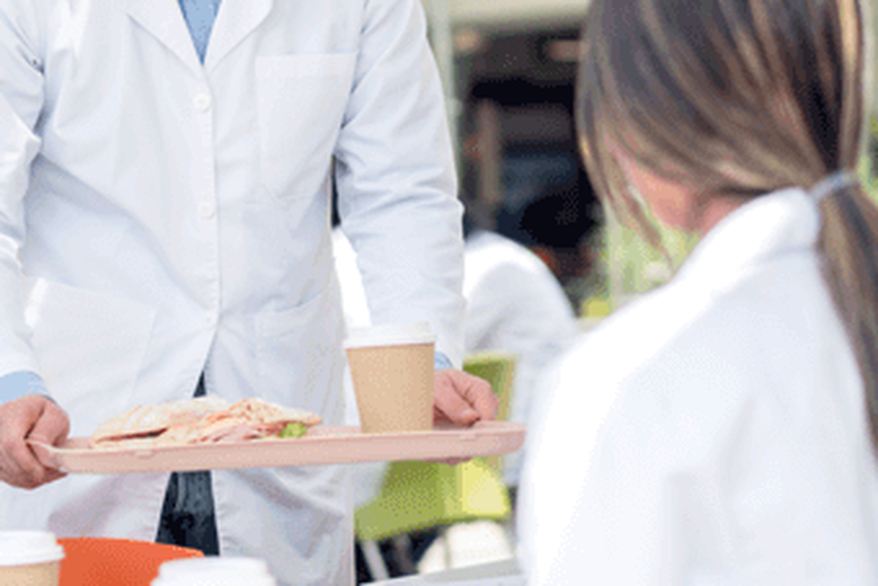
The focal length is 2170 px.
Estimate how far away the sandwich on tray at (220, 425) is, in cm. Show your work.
Endpoints: (92, 434), (318, 416)
Real size ≈ 25.2 cm
Size in the image = sqrt((318 - 92)^2 + (434 - 416)^2) = 227 px
Distance from the camera = focal length * real size / size in the image = 2170 * 25.2 / 227 = 240.9 cm
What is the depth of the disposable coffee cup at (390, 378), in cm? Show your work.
Endpoints: (390, 325), (390, 432)
Real size ≈ 12.3 cm
Size in the image = 432 - 325 = 107 px
Distance from the camera = focal length * real size / size in the image = 2170 * 12.3 / 107 = 249.4 cm
